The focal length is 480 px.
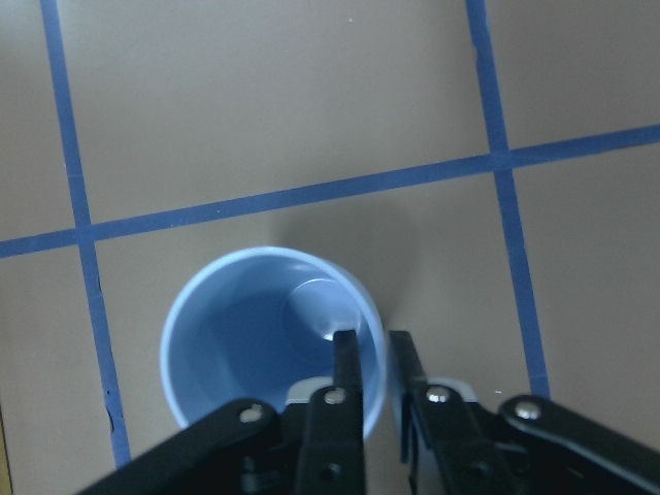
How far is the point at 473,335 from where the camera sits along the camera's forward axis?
262mm

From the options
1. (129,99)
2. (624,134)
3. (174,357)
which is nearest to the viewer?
(174,357)

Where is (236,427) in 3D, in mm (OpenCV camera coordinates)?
(-22, 39, 103)

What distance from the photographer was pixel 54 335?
0.939 ft

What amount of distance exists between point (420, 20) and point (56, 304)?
0.869 ft

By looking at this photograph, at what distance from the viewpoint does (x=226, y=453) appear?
0.324 feet

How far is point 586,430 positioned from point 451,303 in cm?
16.4

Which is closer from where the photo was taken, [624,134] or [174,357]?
[174,357]

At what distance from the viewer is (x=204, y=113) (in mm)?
273

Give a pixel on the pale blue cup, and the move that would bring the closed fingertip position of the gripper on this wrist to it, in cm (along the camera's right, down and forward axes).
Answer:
(259, 334), offset (-5.1, 0.6, 8.2)

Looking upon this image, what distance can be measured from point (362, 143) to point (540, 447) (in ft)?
0.638

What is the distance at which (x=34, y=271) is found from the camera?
286mm

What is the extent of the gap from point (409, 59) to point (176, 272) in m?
0.177

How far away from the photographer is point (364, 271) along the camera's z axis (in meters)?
0.267

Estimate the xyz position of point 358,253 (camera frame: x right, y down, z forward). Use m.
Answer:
(0.011, 0.004, 0.267)

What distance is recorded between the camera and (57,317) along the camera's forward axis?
0.937 feet

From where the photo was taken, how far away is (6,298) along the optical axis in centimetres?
28.8

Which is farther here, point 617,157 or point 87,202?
point 87,202
